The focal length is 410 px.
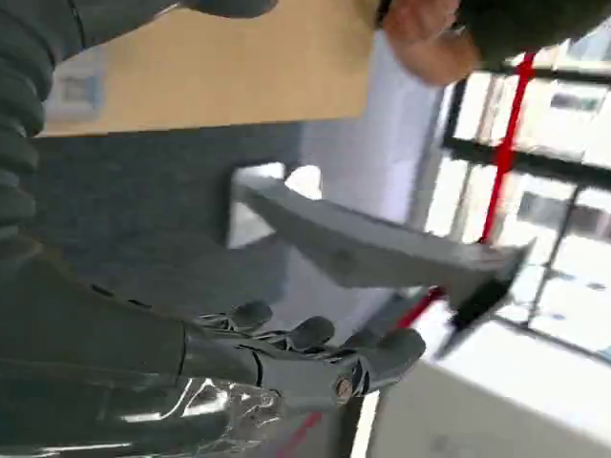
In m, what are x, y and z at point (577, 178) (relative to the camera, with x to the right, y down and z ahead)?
(1.942, -0.359, 2.888)

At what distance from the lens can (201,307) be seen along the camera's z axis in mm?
1760

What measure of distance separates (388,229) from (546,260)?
2.558 metres

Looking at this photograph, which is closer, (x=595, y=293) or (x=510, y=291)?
(x=510, y=291)

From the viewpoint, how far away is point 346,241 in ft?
4.674

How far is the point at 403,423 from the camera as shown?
3.272 metres

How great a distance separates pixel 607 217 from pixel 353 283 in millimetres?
2608

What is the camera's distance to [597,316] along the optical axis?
10.551ft

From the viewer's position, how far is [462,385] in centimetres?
297.5

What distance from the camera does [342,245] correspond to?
56.74 inches

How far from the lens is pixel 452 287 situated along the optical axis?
1.209 m

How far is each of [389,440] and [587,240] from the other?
2.238 meters

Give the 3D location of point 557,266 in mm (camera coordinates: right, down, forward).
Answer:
(2053, 308, 3299)

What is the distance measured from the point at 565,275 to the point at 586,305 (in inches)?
11.52

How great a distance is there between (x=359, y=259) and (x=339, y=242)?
0.307 feet

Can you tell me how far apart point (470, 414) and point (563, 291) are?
1.297 metres

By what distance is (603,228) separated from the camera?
303.1cm

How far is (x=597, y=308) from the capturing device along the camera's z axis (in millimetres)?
3202

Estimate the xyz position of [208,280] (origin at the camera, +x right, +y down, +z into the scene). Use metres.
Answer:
(-0.408, 0.216, 1.752)

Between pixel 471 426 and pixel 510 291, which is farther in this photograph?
pixel 471 426
